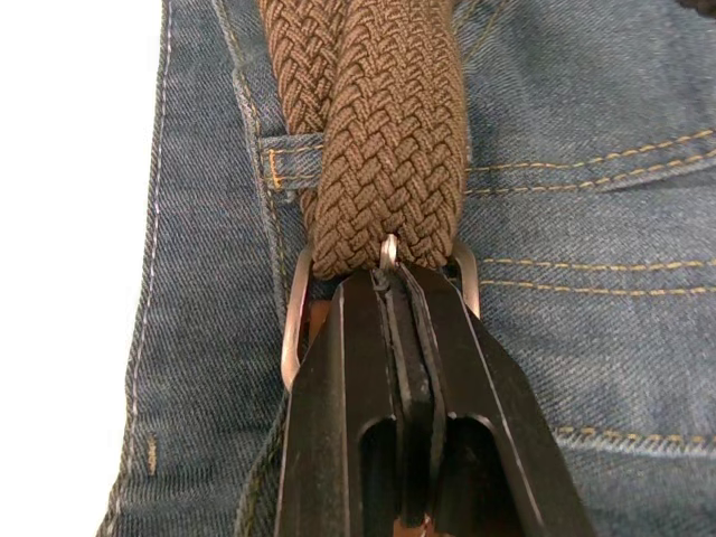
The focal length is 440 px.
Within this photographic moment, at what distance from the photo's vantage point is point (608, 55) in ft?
0.413

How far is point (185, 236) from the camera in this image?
12.1 cm

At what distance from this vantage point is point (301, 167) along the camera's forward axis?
0.106 m

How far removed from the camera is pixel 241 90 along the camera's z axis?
123mm

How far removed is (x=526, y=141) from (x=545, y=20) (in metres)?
0.043

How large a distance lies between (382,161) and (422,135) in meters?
0.010

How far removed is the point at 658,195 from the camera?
0.110 metres

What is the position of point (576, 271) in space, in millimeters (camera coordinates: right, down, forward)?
(51, 2, 103)

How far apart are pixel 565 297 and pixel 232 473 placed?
3.31 inches

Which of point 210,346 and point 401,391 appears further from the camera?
point 210,346

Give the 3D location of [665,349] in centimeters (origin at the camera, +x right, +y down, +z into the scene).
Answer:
(6.8, 1.9, 9.6)

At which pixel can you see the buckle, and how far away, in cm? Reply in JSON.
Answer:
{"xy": [293, 324], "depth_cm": 9.1}

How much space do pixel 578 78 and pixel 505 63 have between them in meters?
0.021

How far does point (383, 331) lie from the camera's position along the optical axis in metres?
0.068

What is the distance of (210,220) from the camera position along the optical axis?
0.121 meters

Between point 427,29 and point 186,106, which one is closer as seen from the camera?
point 427,29

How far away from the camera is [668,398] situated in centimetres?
9.0

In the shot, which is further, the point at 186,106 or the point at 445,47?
the point at 186,106
